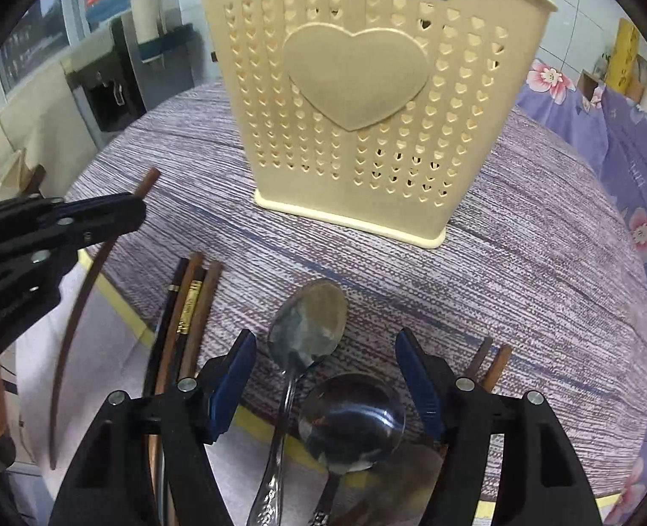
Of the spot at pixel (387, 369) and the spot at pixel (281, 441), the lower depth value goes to the spot at pixel (281, 441).
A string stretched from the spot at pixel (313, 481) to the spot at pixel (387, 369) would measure 6.8 centimetres.
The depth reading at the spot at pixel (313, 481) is 9.1 centimetres.
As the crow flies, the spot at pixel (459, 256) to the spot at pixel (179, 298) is 17.4 centimetres.
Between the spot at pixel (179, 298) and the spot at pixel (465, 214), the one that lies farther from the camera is the spot at pixel (465, 214).
